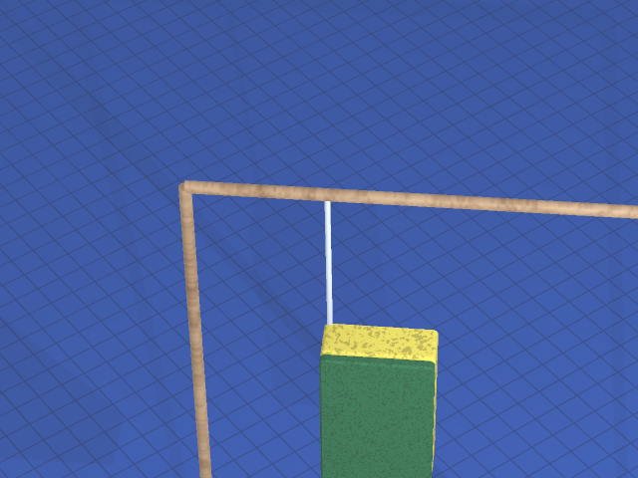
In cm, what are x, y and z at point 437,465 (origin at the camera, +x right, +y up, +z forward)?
(7.4, -14.3, 156.4)

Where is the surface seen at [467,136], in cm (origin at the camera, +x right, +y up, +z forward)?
(10.7, 7.4, 179.8)

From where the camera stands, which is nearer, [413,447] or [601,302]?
[413,447]

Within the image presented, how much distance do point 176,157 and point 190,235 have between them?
1.825 ft

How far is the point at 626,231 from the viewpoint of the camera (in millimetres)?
1721

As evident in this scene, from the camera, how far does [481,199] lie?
120.1 centimetres

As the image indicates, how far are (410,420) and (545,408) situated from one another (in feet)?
1.12

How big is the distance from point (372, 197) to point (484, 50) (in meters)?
0.69

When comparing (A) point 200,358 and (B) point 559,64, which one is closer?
(A) point 200,358

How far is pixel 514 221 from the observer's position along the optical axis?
1730mm

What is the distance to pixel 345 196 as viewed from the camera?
1206 millimetres

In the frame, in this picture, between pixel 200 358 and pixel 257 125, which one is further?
pixel 257 125

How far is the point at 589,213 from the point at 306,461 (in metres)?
0.42

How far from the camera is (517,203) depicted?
1.20 m

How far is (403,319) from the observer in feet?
5.45

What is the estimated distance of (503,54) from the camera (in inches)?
73.53

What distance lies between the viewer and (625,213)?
1.19 metres
